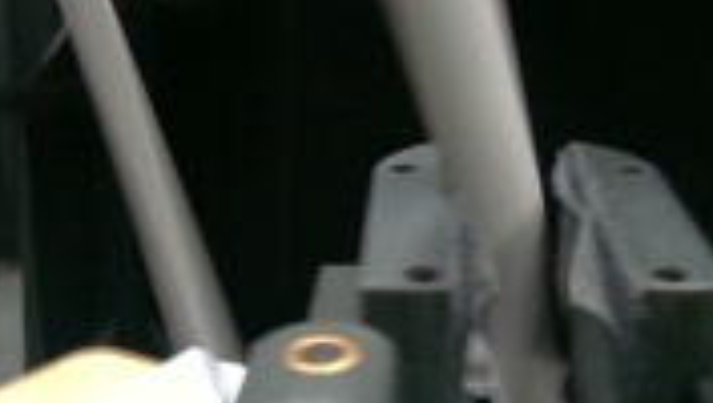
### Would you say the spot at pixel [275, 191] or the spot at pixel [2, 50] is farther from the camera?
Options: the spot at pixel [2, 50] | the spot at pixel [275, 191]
the spot at pixel [2, 50]

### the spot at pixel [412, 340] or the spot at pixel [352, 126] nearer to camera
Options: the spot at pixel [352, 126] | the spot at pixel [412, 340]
the spot at pixel [412, 340]

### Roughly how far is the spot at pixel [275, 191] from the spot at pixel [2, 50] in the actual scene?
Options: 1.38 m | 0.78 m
1.38 m

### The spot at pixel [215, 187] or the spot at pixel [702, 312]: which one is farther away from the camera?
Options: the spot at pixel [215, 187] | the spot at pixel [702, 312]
the spot at pixel [215, 187]

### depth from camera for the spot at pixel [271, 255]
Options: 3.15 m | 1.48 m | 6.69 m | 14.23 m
1.48 m

